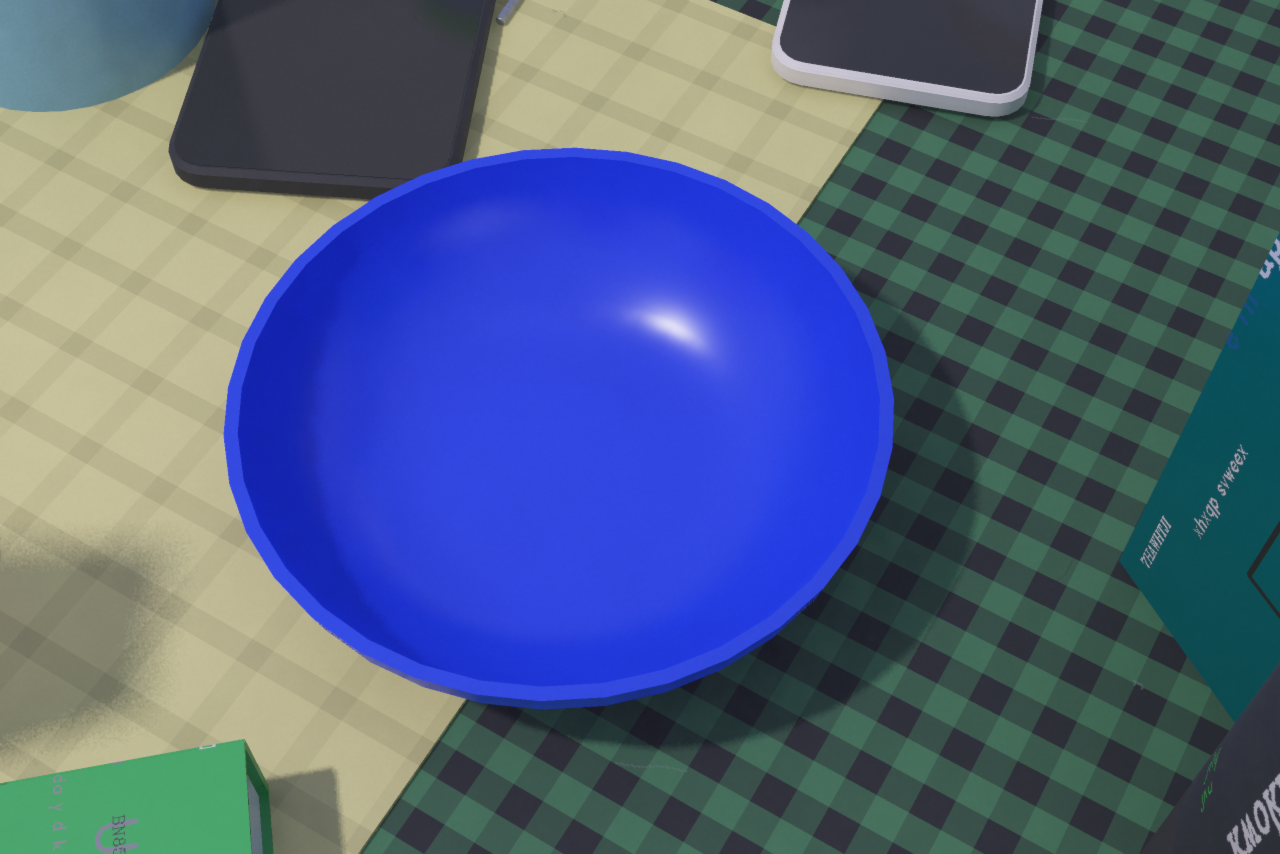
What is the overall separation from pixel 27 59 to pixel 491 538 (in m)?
0.190

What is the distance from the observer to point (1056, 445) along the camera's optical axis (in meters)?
0.392

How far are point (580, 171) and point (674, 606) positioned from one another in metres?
0.108

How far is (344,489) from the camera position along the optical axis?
1.220ft

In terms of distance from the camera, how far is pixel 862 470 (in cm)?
35.2

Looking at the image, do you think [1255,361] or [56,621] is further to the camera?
[56,621]

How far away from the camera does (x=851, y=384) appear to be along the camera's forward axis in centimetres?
36.7

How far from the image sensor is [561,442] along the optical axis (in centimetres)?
38.7

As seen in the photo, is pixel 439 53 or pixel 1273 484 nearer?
pixel 1273 484

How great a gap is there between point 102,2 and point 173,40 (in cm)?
2.9

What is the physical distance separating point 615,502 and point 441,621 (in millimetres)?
50

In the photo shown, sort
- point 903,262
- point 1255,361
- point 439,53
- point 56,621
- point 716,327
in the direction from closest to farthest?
point 1255,361
point 56,621
point 716,327
point 903,262
point 439,53

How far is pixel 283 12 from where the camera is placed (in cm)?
46.2

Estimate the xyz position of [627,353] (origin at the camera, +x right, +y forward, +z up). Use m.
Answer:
(-0.003, 0.401, 0.018)

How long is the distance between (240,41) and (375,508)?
0.159m

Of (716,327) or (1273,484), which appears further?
(716,327)

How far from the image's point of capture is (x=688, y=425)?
0.389m

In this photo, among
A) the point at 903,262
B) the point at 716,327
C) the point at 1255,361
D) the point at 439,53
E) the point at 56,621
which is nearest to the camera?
the point at 1255,361

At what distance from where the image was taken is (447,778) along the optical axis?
346mm

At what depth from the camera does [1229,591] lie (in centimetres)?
33.4

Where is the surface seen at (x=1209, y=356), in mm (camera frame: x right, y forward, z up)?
(141, 406, 17)

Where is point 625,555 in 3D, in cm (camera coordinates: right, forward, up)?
(-0.3, 37.0, -2.9)

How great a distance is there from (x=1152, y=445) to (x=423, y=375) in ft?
0.574
